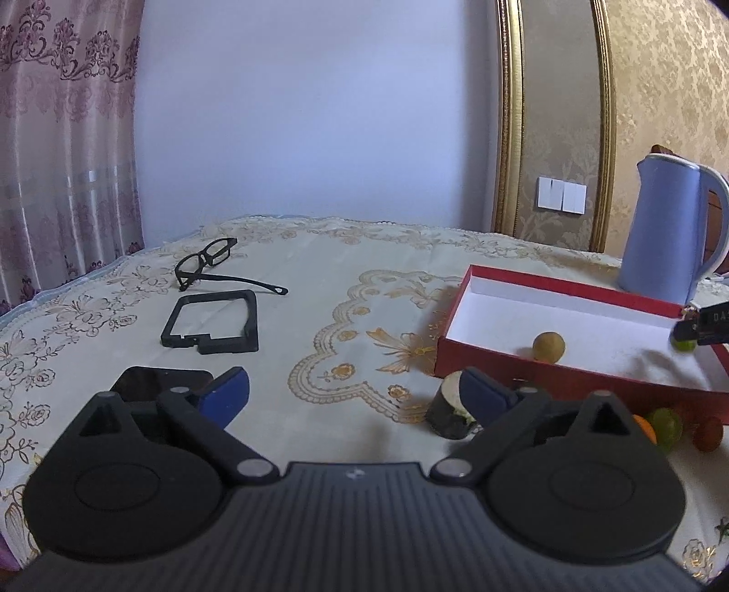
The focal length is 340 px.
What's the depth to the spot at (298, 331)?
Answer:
30.9 centimeters
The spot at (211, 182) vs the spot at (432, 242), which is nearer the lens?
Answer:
the spot at (432, 242)
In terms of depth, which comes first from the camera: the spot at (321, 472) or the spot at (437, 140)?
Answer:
the spot at (321, 472)
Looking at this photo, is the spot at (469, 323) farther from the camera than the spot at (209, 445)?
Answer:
yes
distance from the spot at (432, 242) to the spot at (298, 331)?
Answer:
37.6 centimeters
